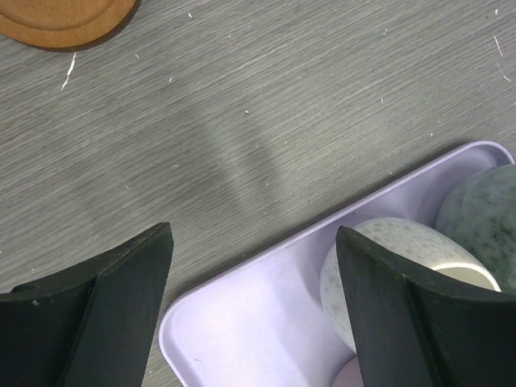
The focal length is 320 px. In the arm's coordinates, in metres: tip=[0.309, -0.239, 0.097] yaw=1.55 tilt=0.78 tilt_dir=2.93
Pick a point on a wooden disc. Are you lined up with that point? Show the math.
Wooden disc: at (51, 24)
Where the gripper would land, going straight down: (233, 204)
Offset right in the picture ~ -0.108 m
Offset up in the picture ~ 0.110 m
Picture right, in the arm's axes = (cos(yaw), sin(yaw)) = (cos(1.55), sin(1.55)) = (0.021, 1.000)
Picture up, in the arm's axes = (-sin(yaw), cos(yaw)) = (-1.000, 0.021)
Move = offset right * picture right + offset up * picture up = -0.108 * (0.021, 1.000) + 0.110 * (-1.000, 0.021) = (-0.112, -0.106) m
New position = tip + move = (0.309, -0.239) + (-0.112, -0.106) = (0.197, -0.345) m
Distance to move = sqrt((-0.112)**2 + (-0.106)**2) = 0.154 m
Lined up (within 0.02 m)? 0.154 >= 0.02, so no
